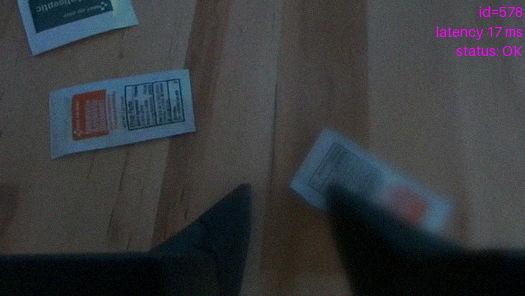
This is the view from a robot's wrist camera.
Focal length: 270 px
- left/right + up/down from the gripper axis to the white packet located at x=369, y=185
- Right 3.4cm, up 0.1cm.
